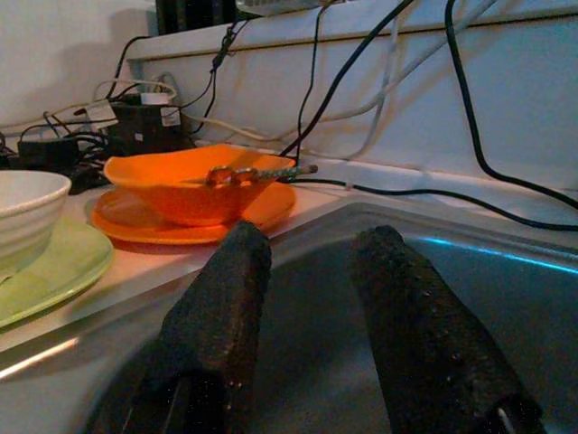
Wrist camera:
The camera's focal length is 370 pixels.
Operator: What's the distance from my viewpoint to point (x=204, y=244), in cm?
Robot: 32.8 cm.
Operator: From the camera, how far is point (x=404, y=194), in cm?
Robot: 43.1 cm.
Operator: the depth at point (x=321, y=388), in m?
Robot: 0.335 m.
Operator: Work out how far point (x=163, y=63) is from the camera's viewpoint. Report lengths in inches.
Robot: 28.7 in.
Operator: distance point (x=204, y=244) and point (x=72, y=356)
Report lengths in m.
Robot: 0.149 m.
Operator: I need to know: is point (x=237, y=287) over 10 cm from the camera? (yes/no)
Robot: No.
